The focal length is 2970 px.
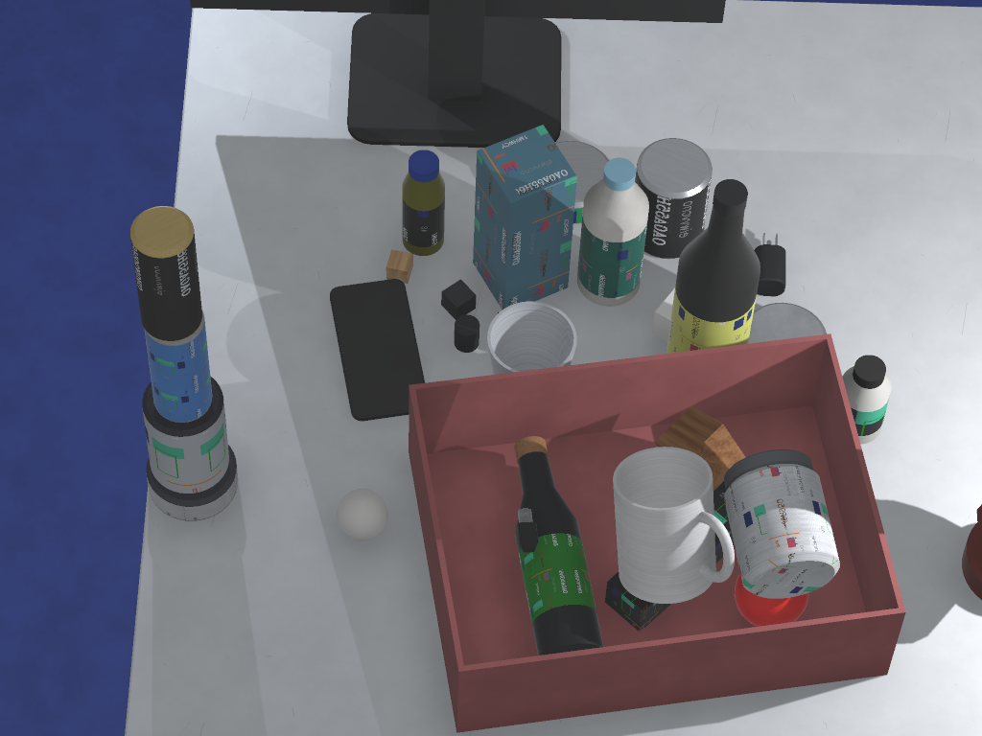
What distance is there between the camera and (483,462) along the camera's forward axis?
2.83m

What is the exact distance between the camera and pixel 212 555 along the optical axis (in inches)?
109.18

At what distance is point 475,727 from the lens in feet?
8.78

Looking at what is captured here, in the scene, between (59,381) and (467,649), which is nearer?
(467,649)

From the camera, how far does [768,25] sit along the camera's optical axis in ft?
10.31

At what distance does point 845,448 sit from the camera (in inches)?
108.54

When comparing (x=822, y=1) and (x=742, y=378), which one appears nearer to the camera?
(x=742, y=378)

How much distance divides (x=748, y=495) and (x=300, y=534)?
0.43m

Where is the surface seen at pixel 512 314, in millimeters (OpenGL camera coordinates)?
(21, 51, -2819)

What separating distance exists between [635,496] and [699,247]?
23.5 cm

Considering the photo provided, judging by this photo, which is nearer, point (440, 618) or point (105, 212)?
point (440, 618)

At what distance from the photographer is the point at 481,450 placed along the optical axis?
111.81 inches

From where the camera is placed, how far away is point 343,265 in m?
2.96

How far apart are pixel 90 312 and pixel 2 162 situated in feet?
0.93

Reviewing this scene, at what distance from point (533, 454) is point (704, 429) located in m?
0.16

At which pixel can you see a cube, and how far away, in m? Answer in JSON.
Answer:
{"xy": [458, 299], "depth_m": 2.910}

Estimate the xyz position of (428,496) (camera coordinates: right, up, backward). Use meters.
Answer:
(-0.057, -0.116, -2.677)

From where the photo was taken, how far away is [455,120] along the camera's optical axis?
3049mm
